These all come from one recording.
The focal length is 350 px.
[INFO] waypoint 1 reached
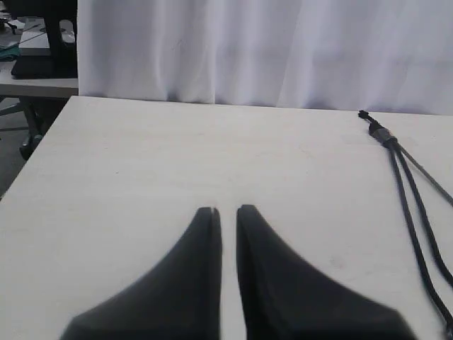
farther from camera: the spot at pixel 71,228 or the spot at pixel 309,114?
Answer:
The spot at pixel 309,114
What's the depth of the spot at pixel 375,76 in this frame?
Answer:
27.4 inches
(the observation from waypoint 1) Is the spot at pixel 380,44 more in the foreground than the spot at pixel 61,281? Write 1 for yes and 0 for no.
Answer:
0
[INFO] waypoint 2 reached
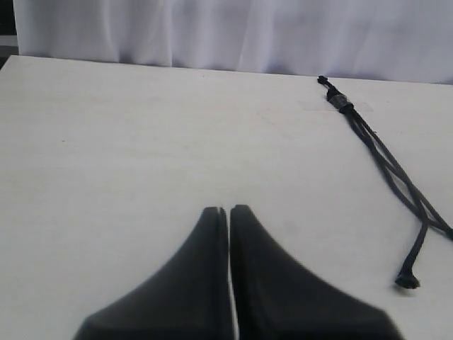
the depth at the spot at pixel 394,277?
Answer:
14.6 inches
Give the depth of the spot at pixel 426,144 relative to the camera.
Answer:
23.1 inches
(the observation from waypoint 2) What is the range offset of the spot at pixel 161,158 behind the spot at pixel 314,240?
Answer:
2.7 inches
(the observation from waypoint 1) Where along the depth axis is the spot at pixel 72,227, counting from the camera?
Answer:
16.1 inches
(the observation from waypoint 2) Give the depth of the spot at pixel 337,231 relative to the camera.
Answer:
16.1 inches
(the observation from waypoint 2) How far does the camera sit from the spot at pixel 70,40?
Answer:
24.1 inches
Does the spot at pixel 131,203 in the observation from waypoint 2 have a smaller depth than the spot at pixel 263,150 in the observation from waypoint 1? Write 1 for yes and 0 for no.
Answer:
1
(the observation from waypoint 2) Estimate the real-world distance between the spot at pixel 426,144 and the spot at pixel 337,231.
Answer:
11.5 inches
